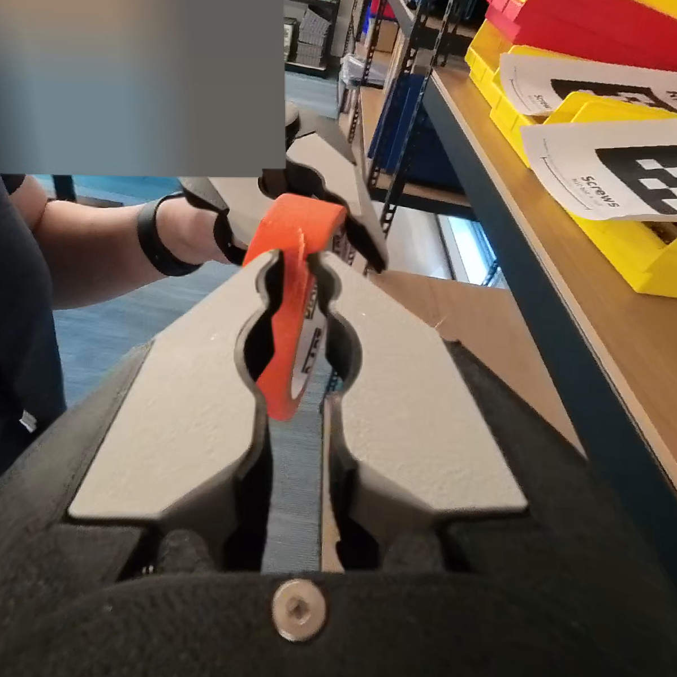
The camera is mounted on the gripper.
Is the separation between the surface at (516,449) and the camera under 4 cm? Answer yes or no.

no

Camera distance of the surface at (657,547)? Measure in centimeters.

30 cm

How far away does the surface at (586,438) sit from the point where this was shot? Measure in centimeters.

37 cm

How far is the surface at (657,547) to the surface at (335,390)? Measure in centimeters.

133 cm

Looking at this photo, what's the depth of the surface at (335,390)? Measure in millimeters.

1614 mm

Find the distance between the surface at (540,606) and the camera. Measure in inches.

2 in

